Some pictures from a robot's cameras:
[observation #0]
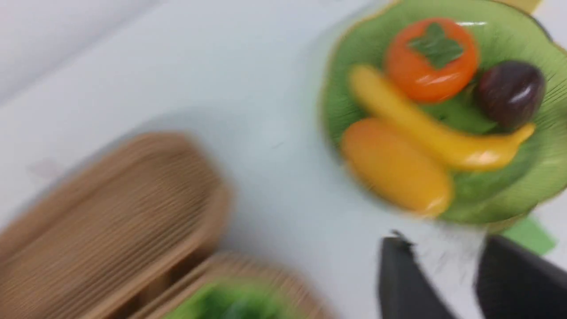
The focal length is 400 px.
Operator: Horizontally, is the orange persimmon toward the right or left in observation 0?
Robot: Right
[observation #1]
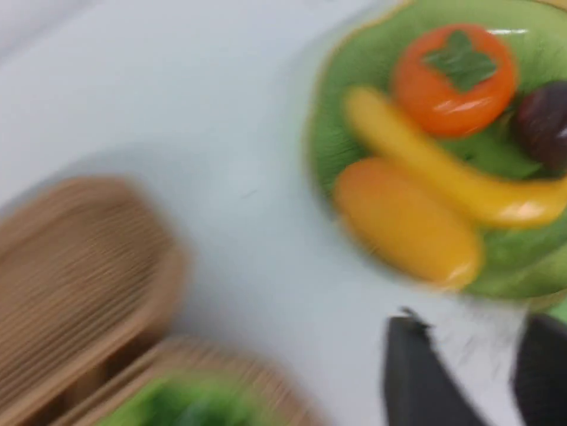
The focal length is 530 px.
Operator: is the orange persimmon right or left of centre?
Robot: Right
